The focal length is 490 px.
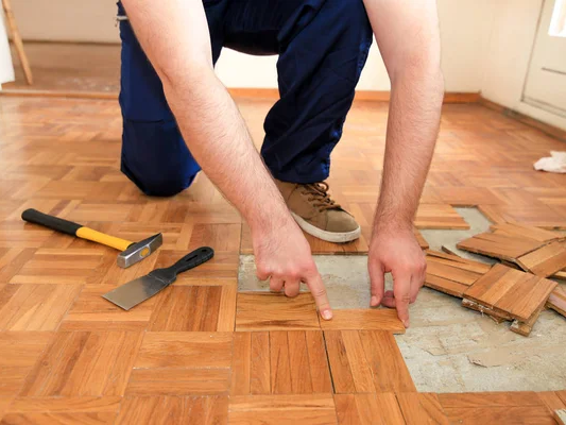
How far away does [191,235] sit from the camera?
122 cm

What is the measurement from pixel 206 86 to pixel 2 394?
546mm

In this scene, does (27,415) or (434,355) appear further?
(434,355)

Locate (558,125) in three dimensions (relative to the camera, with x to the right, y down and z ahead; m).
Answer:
(1.35, -0.42, 2.38)

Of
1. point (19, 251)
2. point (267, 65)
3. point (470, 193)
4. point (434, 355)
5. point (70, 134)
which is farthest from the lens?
point (267, 65)

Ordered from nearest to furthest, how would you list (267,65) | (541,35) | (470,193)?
(470,193) < (541,35) < (267,65)

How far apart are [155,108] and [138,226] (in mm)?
325

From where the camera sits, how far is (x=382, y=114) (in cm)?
281

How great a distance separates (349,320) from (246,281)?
9.5 inches

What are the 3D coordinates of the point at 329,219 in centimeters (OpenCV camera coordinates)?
(12, 2, 121)

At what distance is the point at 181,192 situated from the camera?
1505 mm

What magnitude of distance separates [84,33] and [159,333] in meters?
6.21

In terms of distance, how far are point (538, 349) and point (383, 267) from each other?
0.96 feet

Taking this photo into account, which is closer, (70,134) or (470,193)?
(470,193)

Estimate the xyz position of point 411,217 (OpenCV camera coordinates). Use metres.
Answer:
(0.24, 0.01, 0.91)

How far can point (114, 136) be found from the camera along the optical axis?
84.6 inches

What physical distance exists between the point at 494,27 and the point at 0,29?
10.1 ft

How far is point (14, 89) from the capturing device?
3047mm

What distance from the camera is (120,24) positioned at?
4.29ft

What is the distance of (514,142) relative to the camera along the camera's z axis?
2.24 m

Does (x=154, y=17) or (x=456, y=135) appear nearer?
(x=154, y=17)

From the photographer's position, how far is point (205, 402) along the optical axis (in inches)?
27.3

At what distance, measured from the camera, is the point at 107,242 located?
3.65ft
